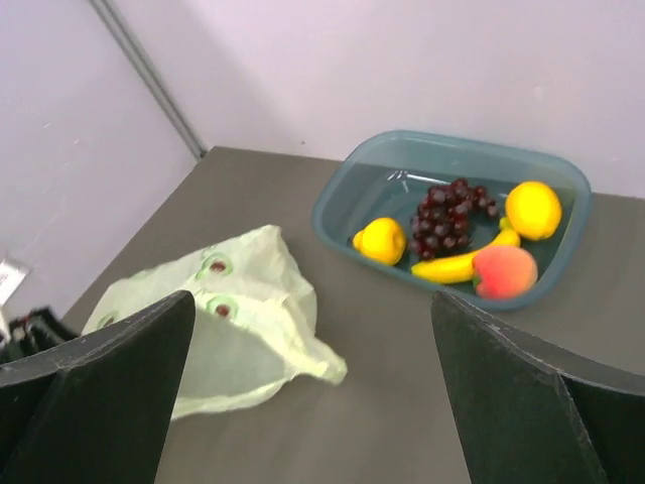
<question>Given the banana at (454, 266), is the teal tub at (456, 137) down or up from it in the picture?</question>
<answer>up</answer>
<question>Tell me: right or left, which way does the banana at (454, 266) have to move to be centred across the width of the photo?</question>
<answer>left</answer>
